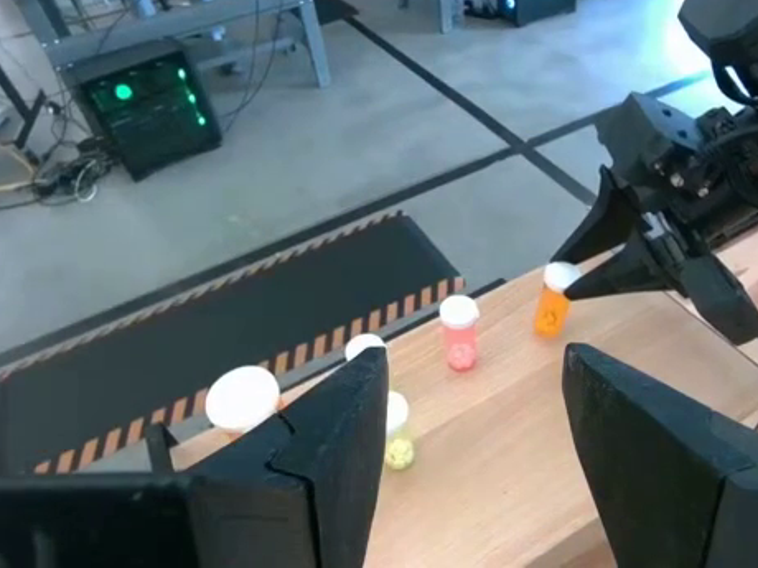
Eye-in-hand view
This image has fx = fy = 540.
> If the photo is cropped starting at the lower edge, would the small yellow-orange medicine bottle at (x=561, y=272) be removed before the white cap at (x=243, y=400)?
No
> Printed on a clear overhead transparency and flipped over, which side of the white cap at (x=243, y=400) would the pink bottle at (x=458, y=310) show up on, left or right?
Left
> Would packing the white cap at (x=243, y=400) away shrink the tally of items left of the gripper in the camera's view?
Yes
